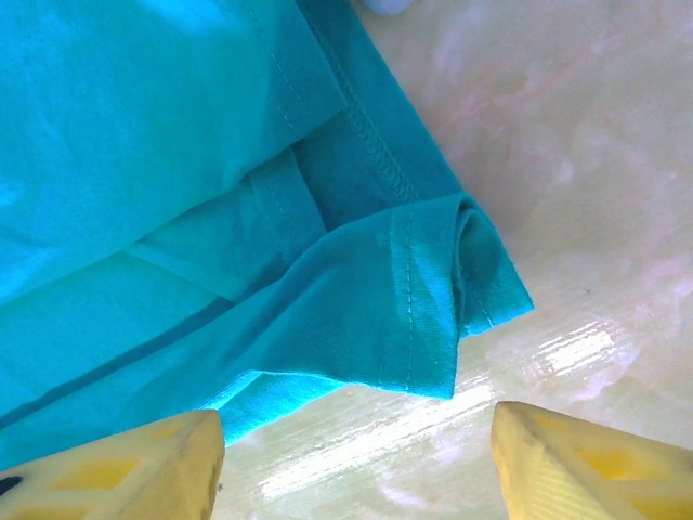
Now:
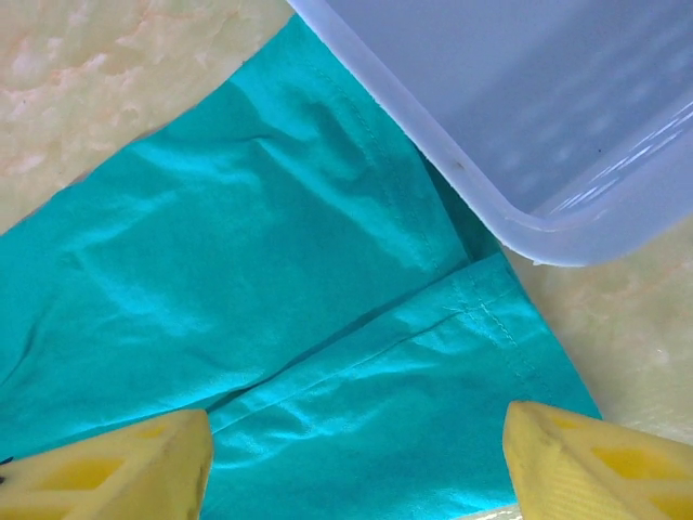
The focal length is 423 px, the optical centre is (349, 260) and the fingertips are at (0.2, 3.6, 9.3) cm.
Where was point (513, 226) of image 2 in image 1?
out of view
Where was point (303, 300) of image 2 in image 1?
[126, 142]
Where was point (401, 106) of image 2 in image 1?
out of view
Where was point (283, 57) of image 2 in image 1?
out of view
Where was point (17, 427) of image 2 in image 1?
out of view
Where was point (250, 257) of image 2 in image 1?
[51, 93]
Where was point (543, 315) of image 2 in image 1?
[427, 134]
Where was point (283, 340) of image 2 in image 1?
[107, 199]
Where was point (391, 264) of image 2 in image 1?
[228, 74]
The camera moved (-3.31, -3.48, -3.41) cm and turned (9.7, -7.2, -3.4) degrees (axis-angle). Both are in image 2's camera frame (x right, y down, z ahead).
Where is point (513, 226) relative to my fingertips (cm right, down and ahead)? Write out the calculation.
Match in image 1: out of view, so can't triangulate
Estimated depth ≈ 8.2 cm
Right of the camera = (x − centre x) × depth / focal length = (513 − 349) × 8.2 / 423 = 3.2 cm
Down from the camera = (y − centre y) × depth / focal length = (226 − 260) × 8.2 / 423 = -0.7 cm
Offset = (right, down, depth) − fingertips = (3.2, -0.7, 8.2) − (0.2, 3.6, 9.3) = (3.0, -4.3, -1.1) cm
Would closing now pinch that exact spot? no
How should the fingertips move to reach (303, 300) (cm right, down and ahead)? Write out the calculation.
Match in image 1: (126, 142)
Lens distortion: small
Without the rotation = (126, 142) rotated by (-9.7, 7.2, 3.4) degrees = (201, 210)
Disparity in x = 201 − 303 = -102 px
Pixels from centre = 201 − 349 = -148 px
Depth = (focal length × move right − pixels from centre × move ahead) / disparity = (423 × (-3.31) − (-148) × (-3.41)) / (-102) = (-1400.13 − 504.68) / (-102) = -1904.81 / (-102) = 18.7 cm
Right of the camera = (x − centre x) × depth / focal length = (303 − 349) × 18.7 / 423 = -2.0 cm
Down from the camera = (y − centre y) × depth / focal length = (300 − 260) × 18.7 / 423 = 1.8 cm
Offset = (right, down, depth) − fingertips = (-2.0, 1.8, 18.7) − (0.2, 3.6, 9.3) = (-2.2, -1.8, 9.4) cm
Would closing now pinch that exact spot? no
